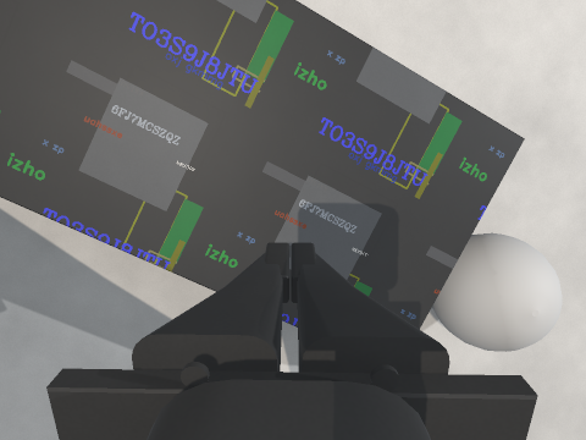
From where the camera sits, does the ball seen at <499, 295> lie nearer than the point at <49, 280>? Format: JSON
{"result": true}

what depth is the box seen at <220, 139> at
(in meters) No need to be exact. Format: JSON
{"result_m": 0.16}

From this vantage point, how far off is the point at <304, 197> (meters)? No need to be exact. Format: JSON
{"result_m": 0.17}

